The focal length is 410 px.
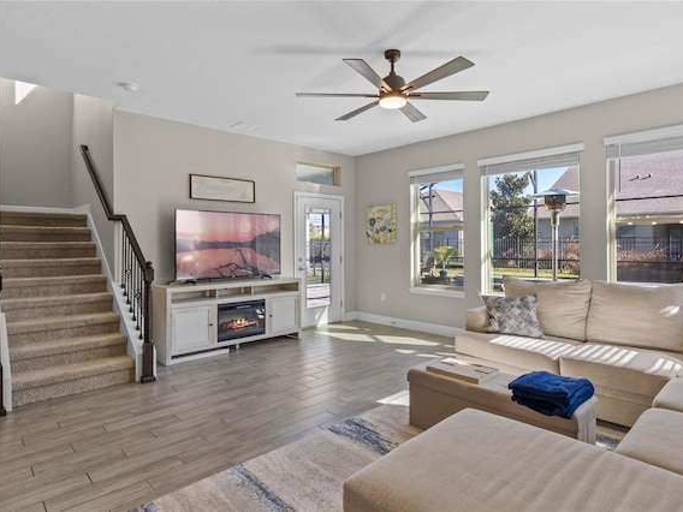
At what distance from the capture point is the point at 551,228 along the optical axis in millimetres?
4685

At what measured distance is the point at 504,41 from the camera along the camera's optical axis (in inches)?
118

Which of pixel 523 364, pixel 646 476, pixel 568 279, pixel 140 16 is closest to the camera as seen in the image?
pixel 646 476

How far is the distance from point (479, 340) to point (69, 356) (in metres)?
3.71

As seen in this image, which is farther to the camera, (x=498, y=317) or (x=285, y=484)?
(x=498, y=317)

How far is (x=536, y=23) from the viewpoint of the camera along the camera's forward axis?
2.76 m

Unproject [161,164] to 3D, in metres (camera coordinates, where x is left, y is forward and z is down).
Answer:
(2.14, 4.94, -1.10)

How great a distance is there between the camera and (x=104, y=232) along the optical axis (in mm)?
5069

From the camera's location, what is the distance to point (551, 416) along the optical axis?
84.5 inches

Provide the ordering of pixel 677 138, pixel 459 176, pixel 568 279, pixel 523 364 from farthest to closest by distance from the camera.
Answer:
pixel 459 176 > pixel 568 279 > pixel 677 138 > pixel 523 364

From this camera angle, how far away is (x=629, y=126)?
405 cm

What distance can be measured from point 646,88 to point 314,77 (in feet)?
10.4

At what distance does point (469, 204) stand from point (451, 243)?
618mm

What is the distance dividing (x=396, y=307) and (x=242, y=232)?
2.61 metres

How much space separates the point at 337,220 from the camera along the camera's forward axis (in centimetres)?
669

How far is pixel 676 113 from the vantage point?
3773 mm

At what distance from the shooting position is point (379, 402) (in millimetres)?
3282

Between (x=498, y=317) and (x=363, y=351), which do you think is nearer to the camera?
(x=498, y=317)

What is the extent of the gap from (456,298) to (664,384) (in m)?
3.08

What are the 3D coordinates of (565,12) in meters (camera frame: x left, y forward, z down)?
(-1.46, 2.63, -1.58)

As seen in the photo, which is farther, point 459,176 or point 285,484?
point 459,176

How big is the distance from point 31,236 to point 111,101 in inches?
77.6

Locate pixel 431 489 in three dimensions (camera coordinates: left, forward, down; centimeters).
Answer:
(-30, 135, 77)
